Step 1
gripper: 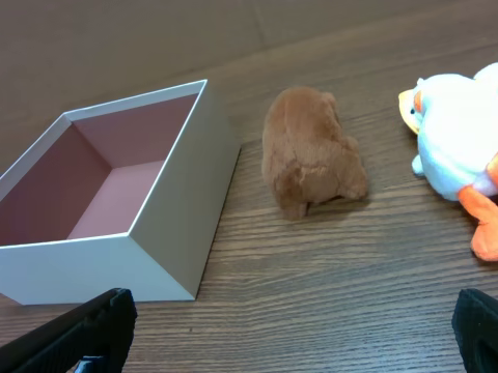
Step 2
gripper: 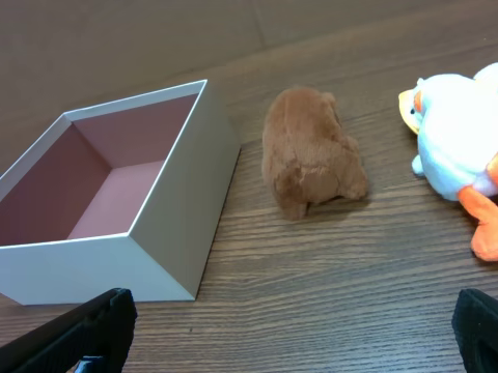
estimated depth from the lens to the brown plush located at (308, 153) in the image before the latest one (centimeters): 25.7
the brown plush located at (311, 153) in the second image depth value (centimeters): 25.7
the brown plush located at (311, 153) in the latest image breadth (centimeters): 7.3
